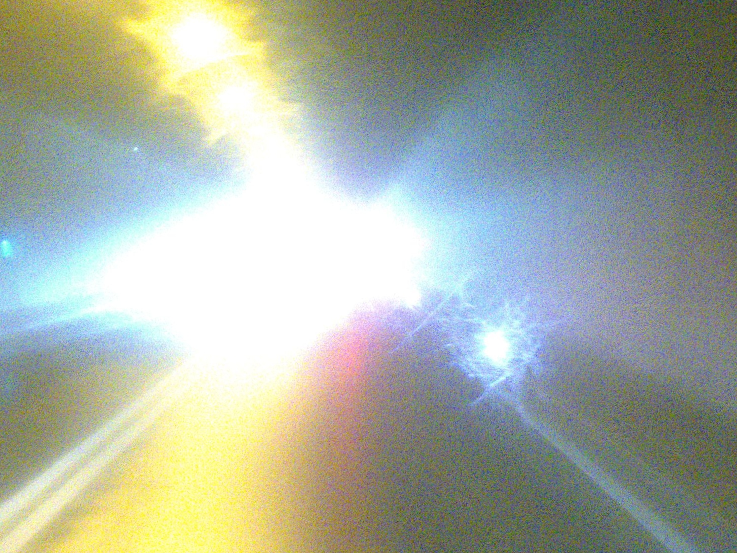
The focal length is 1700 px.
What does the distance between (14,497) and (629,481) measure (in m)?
3.91

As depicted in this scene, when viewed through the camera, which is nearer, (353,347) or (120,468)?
(120,468)

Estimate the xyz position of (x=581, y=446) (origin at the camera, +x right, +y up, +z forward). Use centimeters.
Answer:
(164, -130, 1312)

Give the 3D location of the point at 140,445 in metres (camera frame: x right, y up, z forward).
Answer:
(-1.75, -1.29, 13.00)

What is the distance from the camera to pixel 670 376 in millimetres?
16451

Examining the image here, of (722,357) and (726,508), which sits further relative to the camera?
(722,357)

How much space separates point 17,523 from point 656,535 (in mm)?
3486

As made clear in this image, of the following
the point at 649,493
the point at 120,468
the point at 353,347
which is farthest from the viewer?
the point at 353,347

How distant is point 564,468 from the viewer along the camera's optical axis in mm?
11608

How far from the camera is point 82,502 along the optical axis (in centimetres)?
1026

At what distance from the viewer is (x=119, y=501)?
34.5 ft

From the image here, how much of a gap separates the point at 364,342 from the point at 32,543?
1117 inches

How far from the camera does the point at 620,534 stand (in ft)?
30.3

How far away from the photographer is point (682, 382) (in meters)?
16.3

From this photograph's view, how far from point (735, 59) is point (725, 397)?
284cm

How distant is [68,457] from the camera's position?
1122 cm

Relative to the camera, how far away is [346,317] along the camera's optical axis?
37213 millimetres

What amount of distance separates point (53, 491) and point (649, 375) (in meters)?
7.94

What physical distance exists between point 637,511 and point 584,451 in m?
2.49

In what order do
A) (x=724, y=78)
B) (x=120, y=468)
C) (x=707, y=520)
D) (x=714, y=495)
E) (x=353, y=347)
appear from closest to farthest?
(x=714, y=495), (x=707, y=520), (x=120, y=468), (x=724, y=78), (x=353, y=347)

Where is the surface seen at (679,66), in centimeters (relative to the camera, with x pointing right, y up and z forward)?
(313, 209, 1707)

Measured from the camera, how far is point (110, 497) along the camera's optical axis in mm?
10479

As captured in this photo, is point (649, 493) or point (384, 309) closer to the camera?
point (649, 493)
